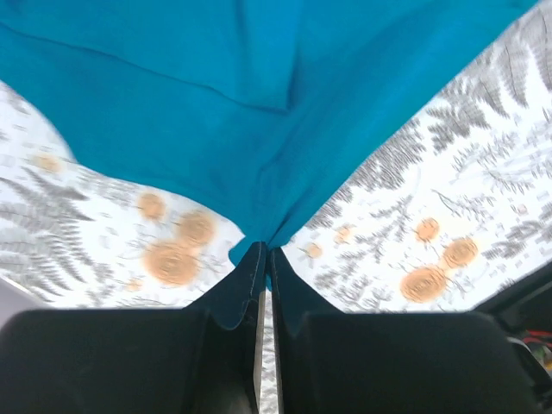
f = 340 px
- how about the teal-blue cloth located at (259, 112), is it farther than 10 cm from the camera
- Yes.
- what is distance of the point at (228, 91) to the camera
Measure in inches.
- 8.9 in.
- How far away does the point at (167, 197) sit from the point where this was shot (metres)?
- 0.262 m.
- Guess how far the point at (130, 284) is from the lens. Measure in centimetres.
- 30.0 cm.
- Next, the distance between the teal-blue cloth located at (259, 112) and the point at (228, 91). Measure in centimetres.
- 2.4 cm.
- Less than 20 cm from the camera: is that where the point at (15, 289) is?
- No.
